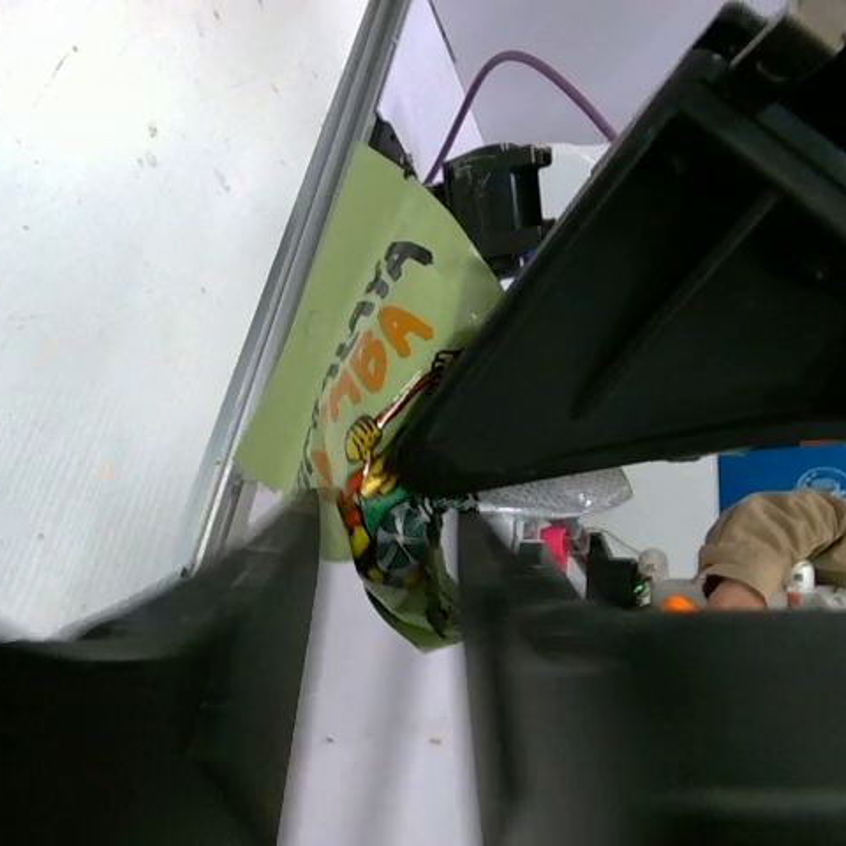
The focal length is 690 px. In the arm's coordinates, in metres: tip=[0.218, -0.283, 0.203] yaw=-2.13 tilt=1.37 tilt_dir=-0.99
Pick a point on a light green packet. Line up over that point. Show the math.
Light green packet: pixel (399, 291)
Spot straight below the gripper: (386, 507)
Offset right in the picture: about -0.018 m
Offset up in the picture: about 0.040 m
Picture right, in the arm's axes = (cos(yaw), sin(yaw)) = (cos(-2.13), sin(-2.13)) = (-0.531, -0.848)
Picture up, in the arm's axes = (-sin(yaw), cos(yaw)) = (0.848, -0.531)
Move = offset right * picture right + offset up * picture up = -0.018 * (-0.531, -0.848) + 0.040 * (0.848, -0.531) = (0.043, -0.006) m
Goal = tip + move = (0.218, -0.283) + (0.043, -0.006) = (0.261, -0.289) m
Distance to move = sqrt(0.043^2 + (-0.006)^2) = 0.043 m
Lined up before the move (within 0.02 m)? 0.043 >= 0.02, so no
